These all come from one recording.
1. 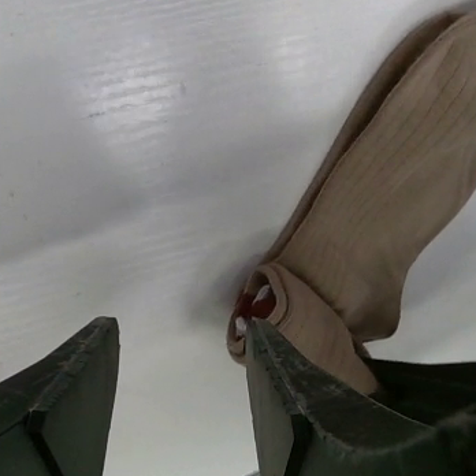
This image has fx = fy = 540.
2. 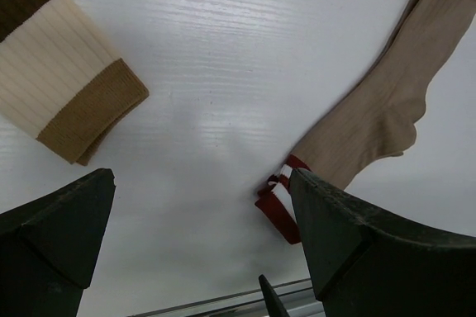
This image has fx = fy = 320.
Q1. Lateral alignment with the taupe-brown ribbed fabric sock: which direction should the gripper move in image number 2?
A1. left

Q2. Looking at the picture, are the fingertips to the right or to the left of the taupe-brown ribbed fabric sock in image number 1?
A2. left

